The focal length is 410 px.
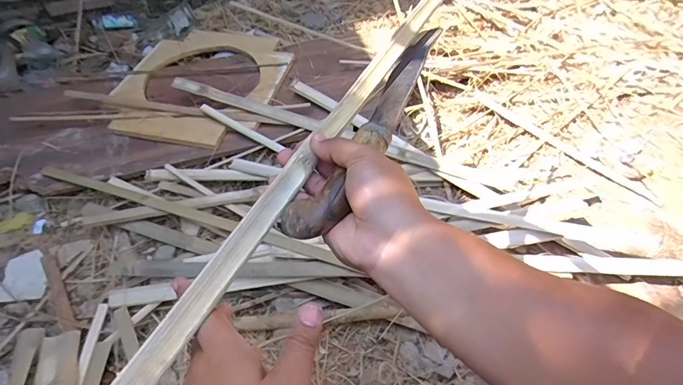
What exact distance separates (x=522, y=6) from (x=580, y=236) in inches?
40.13

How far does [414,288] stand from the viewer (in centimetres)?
28.4

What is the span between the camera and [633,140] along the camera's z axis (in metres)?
1.11

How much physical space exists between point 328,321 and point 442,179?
0.43 metres

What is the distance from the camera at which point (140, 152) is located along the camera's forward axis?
40.47 inches

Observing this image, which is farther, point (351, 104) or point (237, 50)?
point (237, 50)

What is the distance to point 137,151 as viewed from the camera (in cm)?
103.0

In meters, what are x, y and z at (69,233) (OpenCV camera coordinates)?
(-0.614, 0.094, 0.924)

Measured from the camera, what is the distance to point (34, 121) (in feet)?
3.59

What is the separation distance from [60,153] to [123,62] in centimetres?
42.9

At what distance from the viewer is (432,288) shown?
0.28 metres

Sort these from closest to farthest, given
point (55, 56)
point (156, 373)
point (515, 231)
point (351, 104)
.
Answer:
point (156, 373), point (351, 104), point (515, 231), point (55, 56)

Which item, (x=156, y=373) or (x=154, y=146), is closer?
(x=156, y=373)

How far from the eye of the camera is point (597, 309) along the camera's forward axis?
0.27 meters

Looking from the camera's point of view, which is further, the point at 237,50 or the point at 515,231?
the point at 237,50

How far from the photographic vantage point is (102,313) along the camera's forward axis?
77.5 cm

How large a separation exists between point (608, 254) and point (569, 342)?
2.505 feet

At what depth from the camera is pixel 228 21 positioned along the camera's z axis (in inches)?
55.67

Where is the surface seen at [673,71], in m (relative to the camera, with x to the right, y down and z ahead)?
(1.040, -0.381, 1.283)

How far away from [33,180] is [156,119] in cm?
31.7

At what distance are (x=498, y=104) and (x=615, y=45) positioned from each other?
0.55 m

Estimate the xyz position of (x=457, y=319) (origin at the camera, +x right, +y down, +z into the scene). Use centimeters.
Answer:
(7.9, 8.6, 27.7)

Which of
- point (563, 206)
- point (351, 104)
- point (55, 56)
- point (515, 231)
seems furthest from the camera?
point (55, 56)
